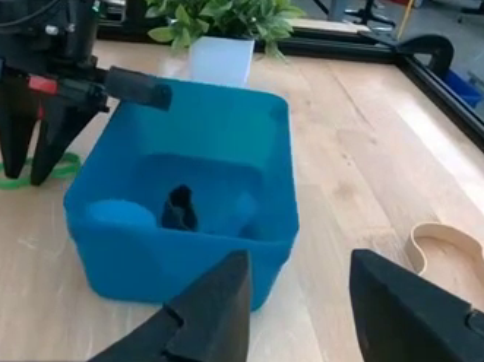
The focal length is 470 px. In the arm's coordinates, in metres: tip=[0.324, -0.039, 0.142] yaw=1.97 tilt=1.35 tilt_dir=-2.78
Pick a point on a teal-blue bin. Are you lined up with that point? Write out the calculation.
Teal-blue bin: pixel (212, 146)
Spot straight below the gripper: below the image
Offset right in the image ≈ -0.028 m
Offset up in the image ≈ 0.286 m
Image right, in the arm's axes = (cos(yaw), sin(yaw)) = (cos(1.97), sin(1.97)) = (-0.389, 0.921)
Image up, in the arm's axes = (-sin(yaw), cos(yaw)) = (-0.921, -0.389)
Move = offset right × image right + offset up × image up = -0.028 × (-0.389, 0.921) + 0.286 × (-0.921, -0.389) = (-0.253, -0.137) m
Target = tip + move = (0.324, -0.039) + (-0.253, -0.137) = (0.071, -0.176) m
Distance to move = √((-0.253)² + (-0.137)²) = 0.288 m
Lined up (within 0.02 m)? 0.288 ≥ 0.02, so no
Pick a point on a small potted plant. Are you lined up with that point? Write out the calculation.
Small potted plant: pixel (222, 0)
Spot straight below the gripper: below the image
Offset right in the image ≈ -0.035 m
Offset up in the image ≈ 0.389 m
Image right, in the arm's axes = (cos(yaw), sin(yaw)) = (cos(1.97), sin(1.97)) = (-0.389, 0.921)
Image up, in the arm's axes = (-sin(yaw), cos(yaw)) = (-0.921, -0.389)
Move = offset right × image right + offset up × image up = -0.035 × (-0.389, 0.921) + 0.389 × (-0.921, -0.389) = (-0.345, -0.184) m
Target = tip + move = (0.324, -0.039) + (-0.345, -0.184) = (-0.021, -0.223) m
Distance to move = √((-0.345)² + (-0.184)²) = 0.391 m
Lined up (within 0.02 m)? 0.391 ≥ 0.02, so no
